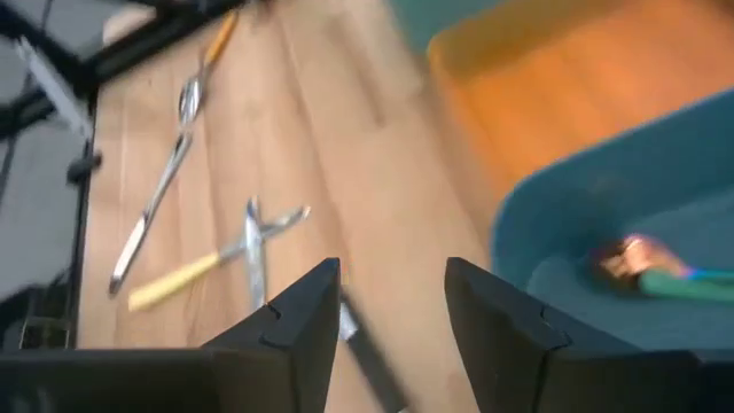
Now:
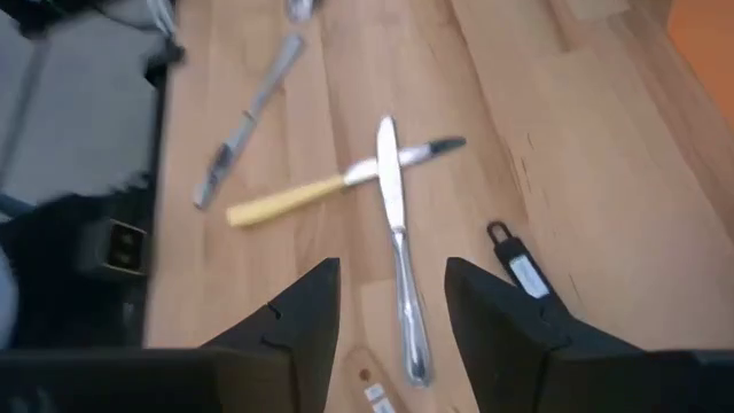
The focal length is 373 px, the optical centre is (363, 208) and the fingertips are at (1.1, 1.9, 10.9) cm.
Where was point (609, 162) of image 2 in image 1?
[411, 220]
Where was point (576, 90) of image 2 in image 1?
[387, 160]
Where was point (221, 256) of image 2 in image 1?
[129, 336]
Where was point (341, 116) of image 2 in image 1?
[219, 200]
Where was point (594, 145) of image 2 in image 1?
[400, 206]
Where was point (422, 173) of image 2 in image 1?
[277, 243]
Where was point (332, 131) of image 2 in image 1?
[212, 214]
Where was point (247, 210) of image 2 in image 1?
[148, 291]
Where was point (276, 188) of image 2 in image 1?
[170, 269]
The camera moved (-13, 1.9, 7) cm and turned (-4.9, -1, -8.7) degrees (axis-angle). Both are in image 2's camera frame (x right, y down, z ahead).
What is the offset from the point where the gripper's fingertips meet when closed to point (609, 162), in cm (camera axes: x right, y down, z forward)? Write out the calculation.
Same point in image 1: (411, 220)
Lens distortion: small
Without the rotation = (411, 220) rotated by (4.9, 1, 8.7) degrees = (418, 196)
Shift in x = 418 − 609 = -191 px
Pixels from centre = 418 − 363 = 55 px
Depth = (focal length × move right − pixels from centre × move ahead) ÷ shift = (373 × (-13) − 55 × 7) ÷ (-191) = (-4849 − 385) ÷ (-191) = -5234 ÷ (-191) = 27.4 cm
Right of the camera ≈ 18.3 cm
Down from the camera ≈ -3.4 cm
Offset = (right, down, depth) − fingertips = (18.3, -3.4, 27.4) − (1.1, 1.9, 10.9) = (17.2, -5.3, 16.5) cm
Is that point where the fingertips would close? no
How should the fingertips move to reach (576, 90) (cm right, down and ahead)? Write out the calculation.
Same point in image 1: (387, 160)
Lens distortion: small
Without the rotation = (387, 160) rotated by (4.9, 1, 8.7) degrees = (403, 132)
Shift in x = 403 − 576 = -173 px
Pixels from centre = 403 − 363 = 40 px
Depth = (focal length × move right − pixels from centre × move ahead) ÷ shift = (373 × (-13) − 40 × 7) ÷ (-173) = (-4849 − 280) ÷ (-173) = -5129 ÷ (-173) = 29.6 cm
Right of the camera ≈ 17.0 cm
Down from the camera ≈ -9.5 cm
Offset = (right, down, depth) − fingertips = (17.0, -9.5, 29.6) − (1.1, 1.9, 10.9) = (15.9, -11.4, 18.7) cm
Is that point where the fingertips would close? no
